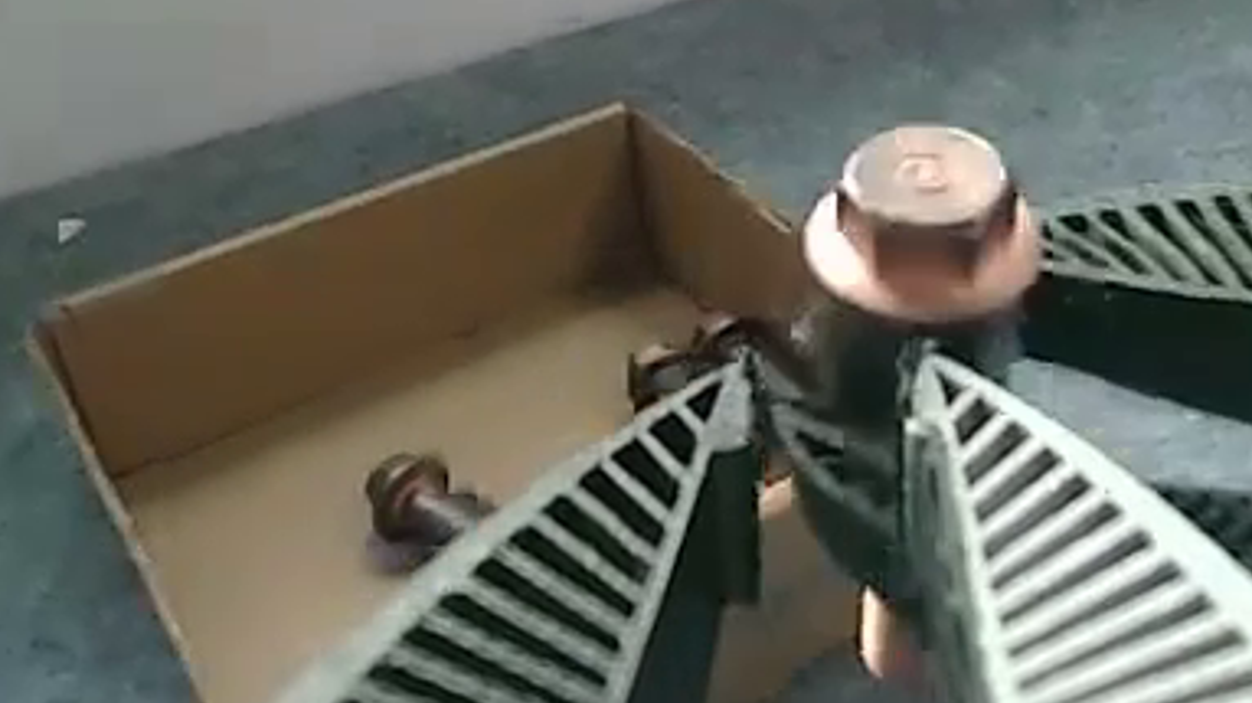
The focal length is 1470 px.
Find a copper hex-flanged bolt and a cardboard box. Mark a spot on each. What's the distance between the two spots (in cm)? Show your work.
Copper hex-flanged bolt: pixel (926, 237), depth ≈ 12.5 cm
Cardboard box: pixel (456, 312), depth ≈ 38.6 cm
Gap in the image plane ≈ 11.3 cm
Depth gap = 38.6 − 12.5 = 26.1 cm
Distance = √(gap in the image plane² + depth gap²) = √(11.3² + 26.1²) = 28.4 cm
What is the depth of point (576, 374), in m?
0.38
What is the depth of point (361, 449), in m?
0.35
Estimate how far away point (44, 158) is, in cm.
46.0
